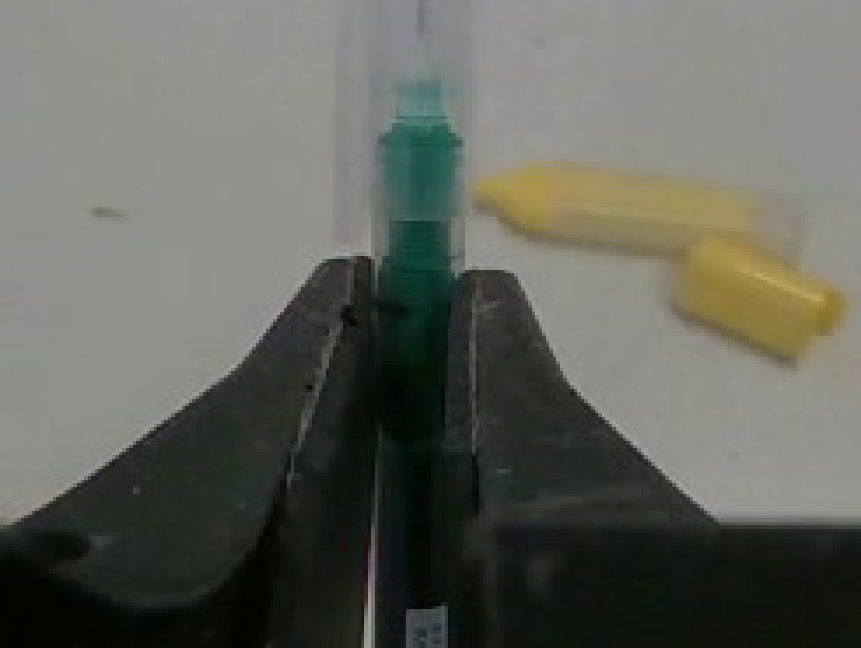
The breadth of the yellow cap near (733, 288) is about 2.4 centimeters.
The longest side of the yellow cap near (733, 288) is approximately 4.2 centimeters.
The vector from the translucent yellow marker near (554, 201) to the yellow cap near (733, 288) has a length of 5.9 centimeters.
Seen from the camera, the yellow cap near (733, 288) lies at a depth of 38.7 centimeters.
